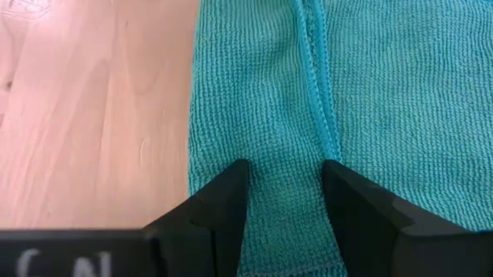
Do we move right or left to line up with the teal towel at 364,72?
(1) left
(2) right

(2) right

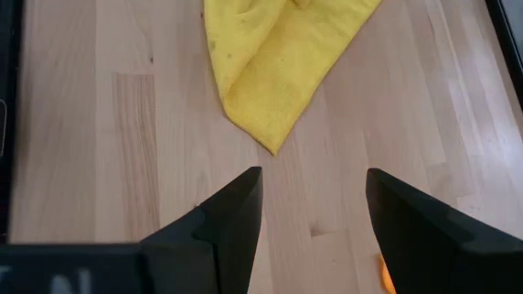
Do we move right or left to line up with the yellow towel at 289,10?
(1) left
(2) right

(1) left

